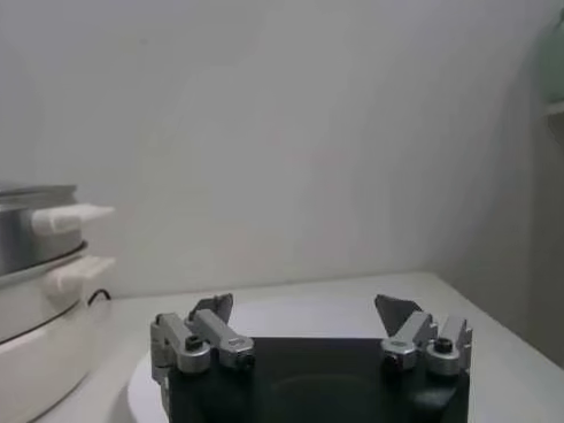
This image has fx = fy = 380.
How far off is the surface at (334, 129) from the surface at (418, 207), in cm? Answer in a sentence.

The direct distance between the surface at (418, 207) and the surface at (334, 129) works out to 20.6 centimetres.

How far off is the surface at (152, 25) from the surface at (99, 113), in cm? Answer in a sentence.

The direct distance between the surface at (99, 113) and the surface at (152, 25) works out to 17.7 centimetres.

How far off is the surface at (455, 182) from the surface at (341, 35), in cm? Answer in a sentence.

The direct distance between the surface at (341, 35) and the surface at (455, 182) works out to 32.5 centimetres.

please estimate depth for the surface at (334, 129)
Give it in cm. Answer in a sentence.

The estimated depth of the surface at (334, 129) from the camera is 66.0 centimetres.

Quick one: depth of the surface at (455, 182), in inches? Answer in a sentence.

Relative to the camera, the surface at (455, 182) sits at a depth of 26.2 inches.

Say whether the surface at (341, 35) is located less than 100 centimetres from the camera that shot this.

Yes.

